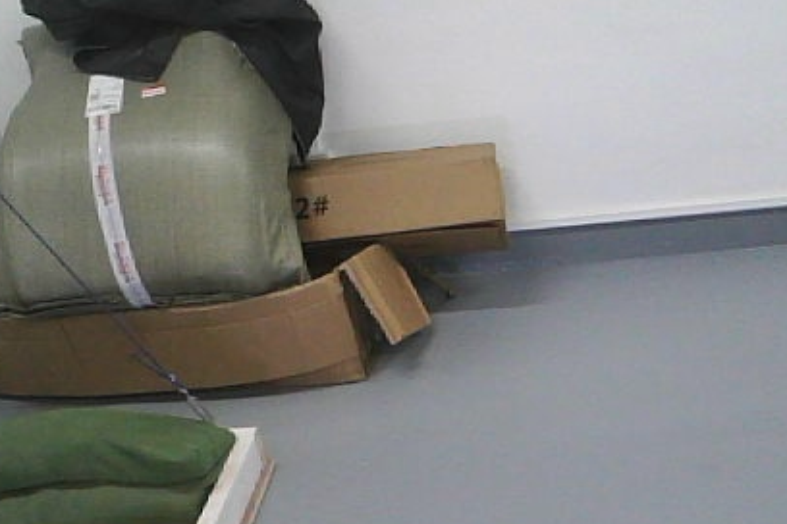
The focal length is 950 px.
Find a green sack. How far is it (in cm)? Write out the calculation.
Pixel: (68, 444)
Edges: (83, 410), (86, 483)
Apparent span = sqrt((86 - 83)^2 + (483 - 410)^2) = 73 px
True span: about 12.8 cm
Depth = focal length * true span / apparent span = 950 * 12.8 / 73 = 166.6 cm
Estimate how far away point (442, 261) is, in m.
2.524
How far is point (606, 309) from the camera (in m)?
2.252
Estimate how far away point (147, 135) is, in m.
1.905
